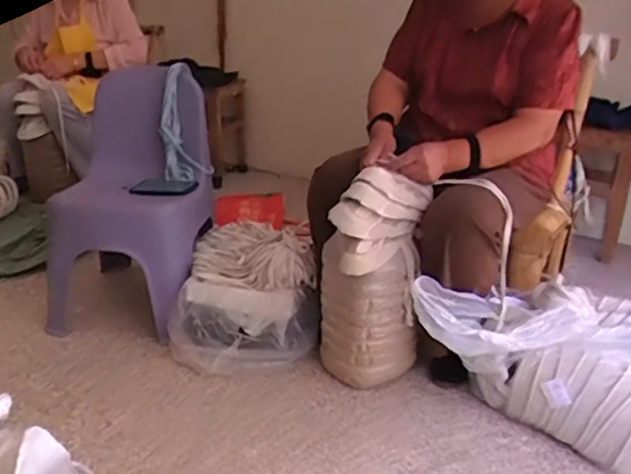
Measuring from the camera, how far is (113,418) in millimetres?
1176

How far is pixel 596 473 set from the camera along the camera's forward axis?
107.5 centimetres

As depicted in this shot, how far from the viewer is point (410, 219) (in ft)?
3.91

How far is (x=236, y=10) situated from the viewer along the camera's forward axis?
7.799ft

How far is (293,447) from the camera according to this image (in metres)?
1.12

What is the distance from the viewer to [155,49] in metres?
2.33

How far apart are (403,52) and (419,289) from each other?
56.2cm

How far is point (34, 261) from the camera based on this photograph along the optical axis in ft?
5.88

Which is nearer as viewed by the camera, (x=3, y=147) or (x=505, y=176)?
(x=505, y=176)

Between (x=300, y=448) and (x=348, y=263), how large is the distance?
34.9cm

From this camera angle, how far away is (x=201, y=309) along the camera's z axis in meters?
1.28

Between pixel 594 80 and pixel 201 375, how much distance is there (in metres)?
1.09

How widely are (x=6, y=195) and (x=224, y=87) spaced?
0.92 meters

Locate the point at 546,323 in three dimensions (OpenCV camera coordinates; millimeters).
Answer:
(437, 163, 1153)

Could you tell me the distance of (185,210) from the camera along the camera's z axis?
141.4cm

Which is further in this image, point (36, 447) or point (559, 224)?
point (559, 224)

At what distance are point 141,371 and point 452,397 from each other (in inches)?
26.01

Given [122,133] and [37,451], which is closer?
[37,451]

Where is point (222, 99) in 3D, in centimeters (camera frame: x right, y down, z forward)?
(-37.5, -55.2, 245.1)

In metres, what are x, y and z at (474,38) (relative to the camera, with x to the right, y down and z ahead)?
(0.317, -0.397, 1.220)

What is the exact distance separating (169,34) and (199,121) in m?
1.37

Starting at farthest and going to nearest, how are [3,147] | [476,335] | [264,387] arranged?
[3,147] → [264,387] → [476,335]

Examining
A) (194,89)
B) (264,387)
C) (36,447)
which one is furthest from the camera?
(194,89)
